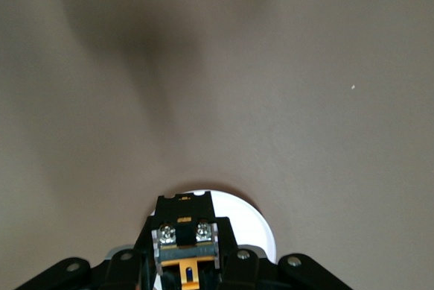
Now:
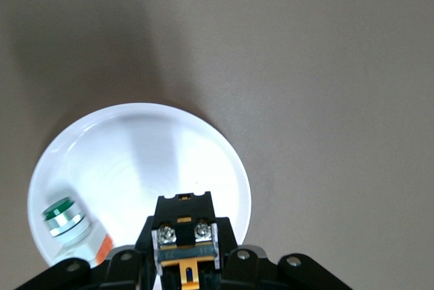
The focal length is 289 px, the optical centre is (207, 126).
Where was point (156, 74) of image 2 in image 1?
[206, 170]
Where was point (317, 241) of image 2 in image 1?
[329, 265]
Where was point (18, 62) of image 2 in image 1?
[127, 174]
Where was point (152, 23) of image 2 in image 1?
[200, 141]
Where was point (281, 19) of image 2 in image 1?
[280, 126]
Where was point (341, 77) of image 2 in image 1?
[327, 155]
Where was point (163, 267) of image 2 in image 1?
moved
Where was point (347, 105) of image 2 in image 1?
[335, 172]
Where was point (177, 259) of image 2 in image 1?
moved
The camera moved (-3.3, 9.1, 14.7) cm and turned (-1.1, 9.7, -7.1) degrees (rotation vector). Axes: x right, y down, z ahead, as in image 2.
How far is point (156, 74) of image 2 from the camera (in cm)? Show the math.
In image 1: (206, 170)
Lens distortion: small
Corrected for the turn = (206, 170) rotated by (1.1, -9.7, 7.1) degrees = (152, 161)
Parallax in y = 161 − 74 = 87 px
Pixels from centre = 161 − 126 = 35 px
Depth = (focal length × move down − pixels from centre × move ahead) / parallax = (289 × 9.1 − 35 × 14.7) / 87 = (2629.9 − 514.5) / 87 = 2115.4 / 87 = 24.3 cm
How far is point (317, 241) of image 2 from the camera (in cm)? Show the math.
In image 1: (329, 265)
Lens distortion: small
Corrected for the turn = (329, 265) rotated by (1.1, -9.7, 7.1) degrees = (258, 262)
Parallax in x = 258 − 317 = -59 px
Pixels from centre = 258 − 207 = 51 px
Depth = (focal length × move right − pixels from centre × move ahead) / parallax = (289 × (-3.3) − 51 × 14.7) / (-59) = (-953.7 − 749.7) / (-59) = -1703.4 / (-59) = 28.9 cm
